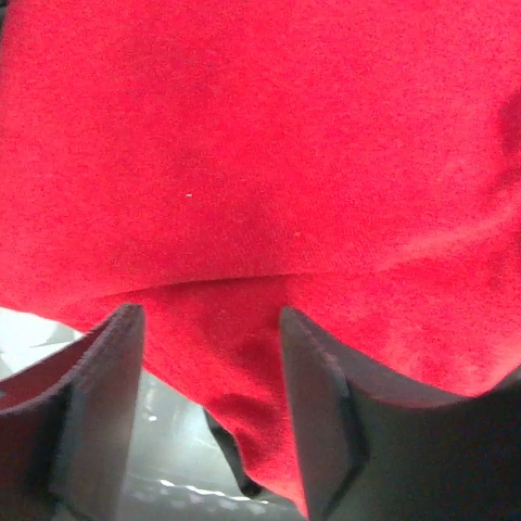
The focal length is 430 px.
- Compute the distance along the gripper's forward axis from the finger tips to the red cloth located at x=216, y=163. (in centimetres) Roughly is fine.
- Roughly 4 centimetres ahead of the tips.
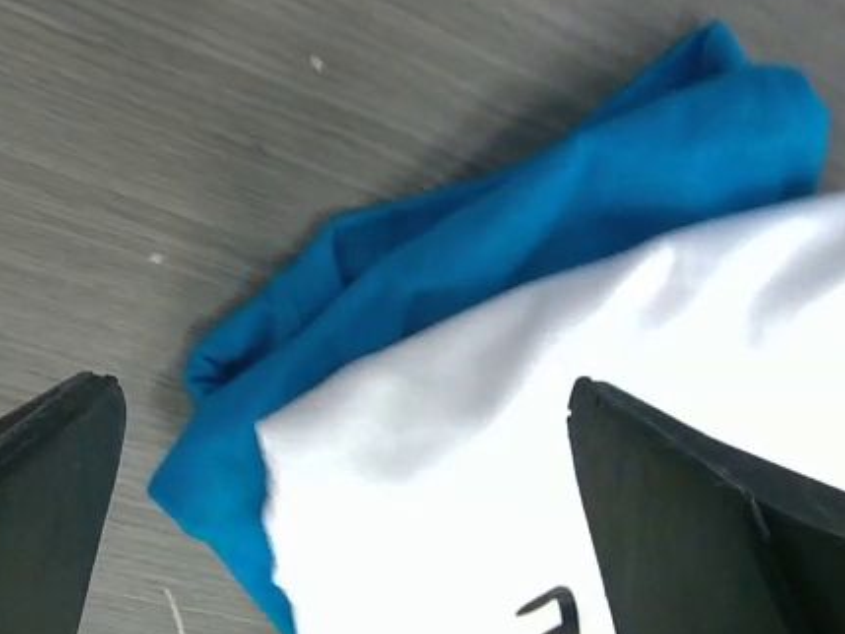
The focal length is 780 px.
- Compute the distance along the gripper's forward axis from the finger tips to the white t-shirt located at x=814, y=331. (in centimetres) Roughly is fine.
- Roughly 4 centimetres ahead of the tips.
